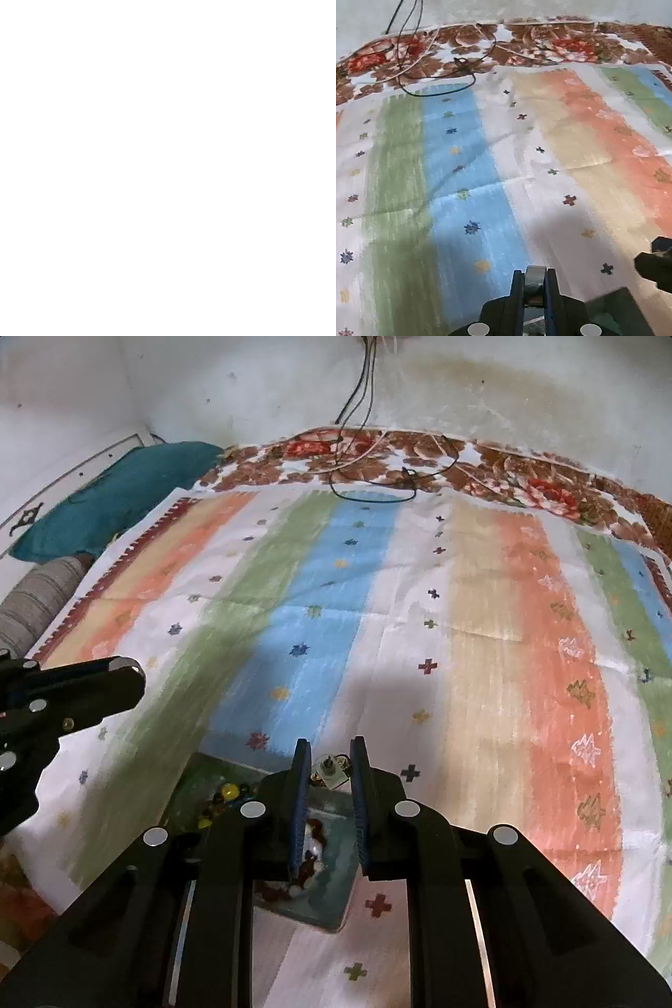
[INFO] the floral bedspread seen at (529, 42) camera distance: 31.7 in
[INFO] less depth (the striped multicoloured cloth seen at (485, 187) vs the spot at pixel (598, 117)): the striped multicoloured cloth seen at (485, 187)
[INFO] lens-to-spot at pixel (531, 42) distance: 31.7 in
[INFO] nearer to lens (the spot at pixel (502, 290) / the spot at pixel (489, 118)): the spot at pixel (502, 290)
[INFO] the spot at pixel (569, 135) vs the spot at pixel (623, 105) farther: the spot at pixel (623, 105)
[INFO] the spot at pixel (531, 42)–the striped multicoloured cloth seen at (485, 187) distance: 24.1 in
